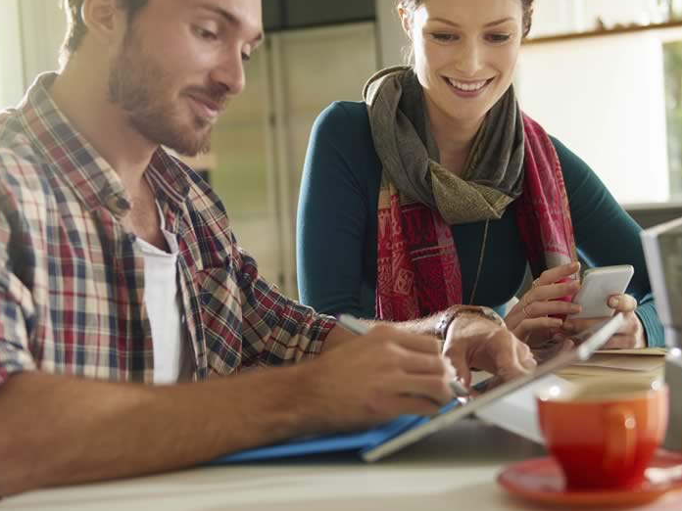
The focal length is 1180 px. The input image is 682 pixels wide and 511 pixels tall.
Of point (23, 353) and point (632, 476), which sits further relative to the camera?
point (23, 353)

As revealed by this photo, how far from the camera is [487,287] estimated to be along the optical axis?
87.1 inches

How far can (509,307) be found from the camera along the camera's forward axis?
238 centimetres

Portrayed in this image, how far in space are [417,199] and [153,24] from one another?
0.80m

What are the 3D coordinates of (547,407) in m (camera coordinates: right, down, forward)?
(0.14, 0.10, 0.80)

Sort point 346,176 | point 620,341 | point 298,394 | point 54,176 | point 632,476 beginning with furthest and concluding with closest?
point 346,176 > point 620,341 > point 54,176 > point 298,394 > point 632,476

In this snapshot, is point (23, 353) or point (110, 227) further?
point (110, 227)

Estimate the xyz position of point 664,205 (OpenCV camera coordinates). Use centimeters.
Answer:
(125, -19, 452)

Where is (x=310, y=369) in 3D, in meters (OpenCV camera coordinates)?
(-0.03, 0.10, 1.03)

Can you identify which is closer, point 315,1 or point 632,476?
point 632,476

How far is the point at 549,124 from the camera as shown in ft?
18.3

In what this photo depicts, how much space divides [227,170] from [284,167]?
31 cm

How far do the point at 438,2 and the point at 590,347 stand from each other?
138 centimetres

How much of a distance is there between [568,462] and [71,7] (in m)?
0.98

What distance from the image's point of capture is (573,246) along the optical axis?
7.21 ft

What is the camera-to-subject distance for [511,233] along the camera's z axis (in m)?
2.22

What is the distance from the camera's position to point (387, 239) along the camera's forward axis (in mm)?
2116

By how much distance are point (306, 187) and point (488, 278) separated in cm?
39

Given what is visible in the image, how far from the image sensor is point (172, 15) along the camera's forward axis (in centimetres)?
142

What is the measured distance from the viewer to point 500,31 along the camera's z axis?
2.13 metres

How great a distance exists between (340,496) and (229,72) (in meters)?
0.72

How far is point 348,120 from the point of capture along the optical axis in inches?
86.0

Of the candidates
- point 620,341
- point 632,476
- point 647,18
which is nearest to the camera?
point 632,476
